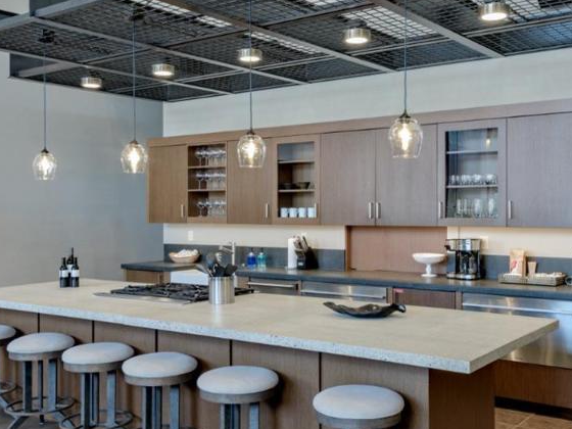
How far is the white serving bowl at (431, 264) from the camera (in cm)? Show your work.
Edges: (412, 256), (447, 256)
Actual size ~ 28.8 cm
Size in pixels = 447 - 412 = 35 px
Focal length ~ 670 px
Distance = focal length * actual size / size in pixels = 670 * 28.8 / 35 = 551.3 cm
